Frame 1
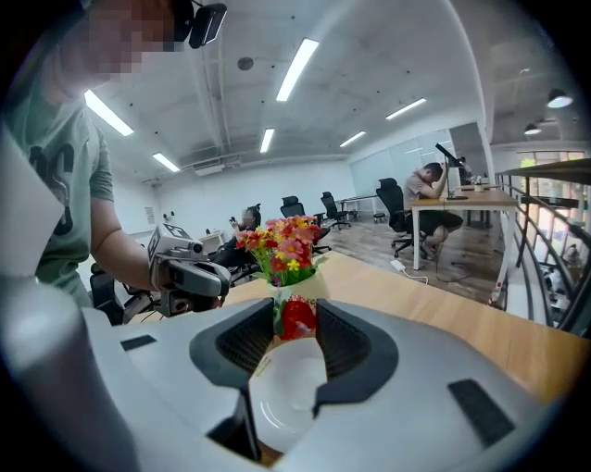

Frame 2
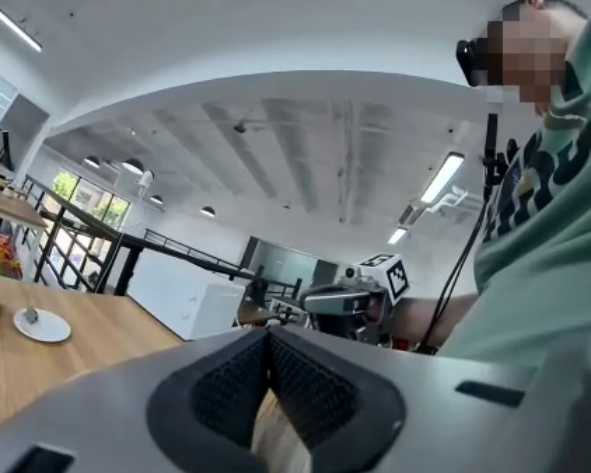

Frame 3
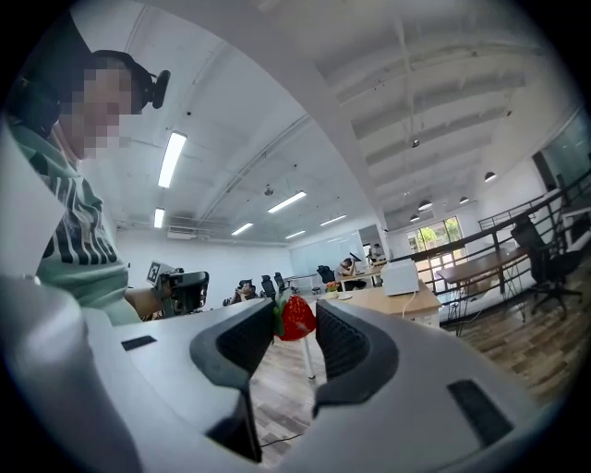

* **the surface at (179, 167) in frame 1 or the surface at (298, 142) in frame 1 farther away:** The surface at (298, 142) in frame 1
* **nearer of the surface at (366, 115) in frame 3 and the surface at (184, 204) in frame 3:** The surface at (366, 115) in frame 3
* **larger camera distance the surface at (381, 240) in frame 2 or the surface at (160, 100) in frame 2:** The surface at (381, 240) in frame 2
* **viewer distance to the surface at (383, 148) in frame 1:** 4.02 meters
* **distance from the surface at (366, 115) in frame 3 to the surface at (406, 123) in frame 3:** 1.19 meters
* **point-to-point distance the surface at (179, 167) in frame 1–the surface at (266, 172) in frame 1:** 2.88 meters
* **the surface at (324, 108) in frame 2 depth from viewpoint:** 2.85 meters
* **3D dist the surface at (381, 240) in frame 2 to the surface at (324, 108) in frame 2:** 4.61 meters
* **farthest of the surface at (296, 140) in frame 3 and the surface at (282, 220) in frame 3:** The surface at (282, 220) in frame 3
